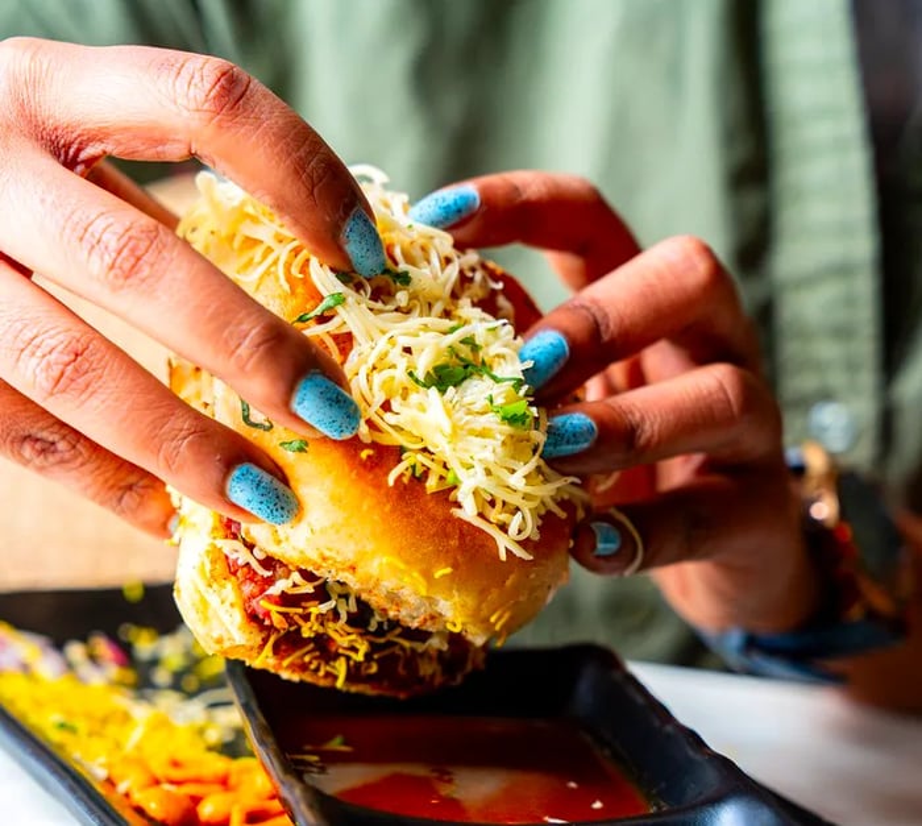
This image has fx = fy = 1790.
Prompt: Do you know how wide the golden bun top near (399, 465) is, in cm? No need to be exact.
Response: 9

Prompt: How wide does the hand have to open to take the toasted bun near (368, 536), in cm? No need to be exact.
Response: 8

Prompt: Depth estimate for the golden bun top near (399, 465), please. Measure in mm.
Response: 312

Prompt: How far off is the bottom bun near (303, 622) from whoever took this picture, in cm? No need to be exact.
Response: 33

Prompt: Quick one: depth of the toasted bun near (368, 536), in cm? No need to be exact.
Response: 31

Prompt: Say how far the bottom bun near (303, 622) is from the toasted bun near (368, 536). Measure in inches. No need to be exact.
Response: 1

